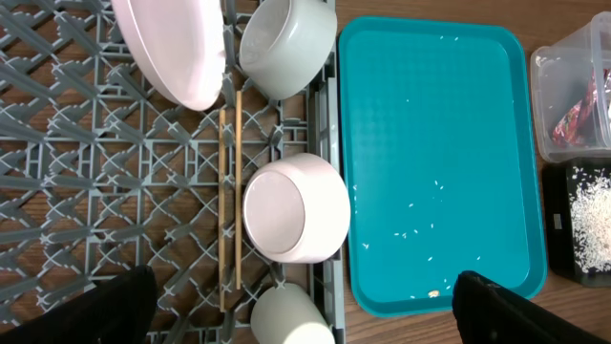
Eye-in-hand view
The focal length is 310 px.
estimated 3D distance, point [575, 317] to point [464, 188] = 264 millimetres.
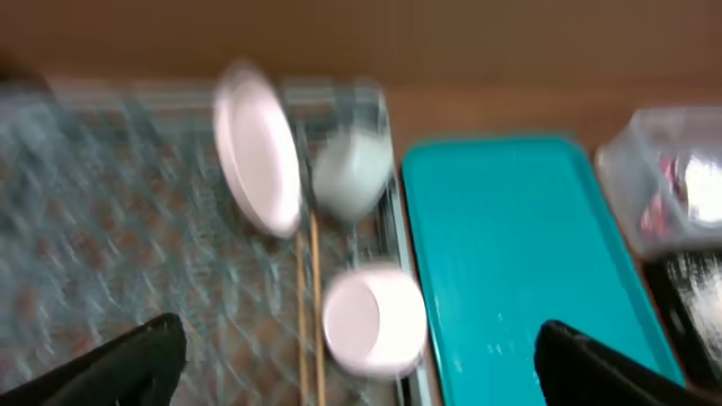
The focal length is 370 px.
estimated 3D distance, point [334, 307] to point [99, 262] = 305 millimetres.
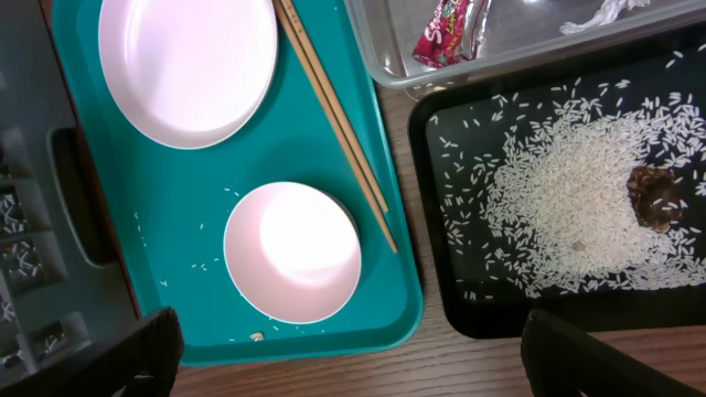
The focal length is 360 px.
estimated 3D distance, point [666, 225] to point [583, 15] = 158 millimetres.
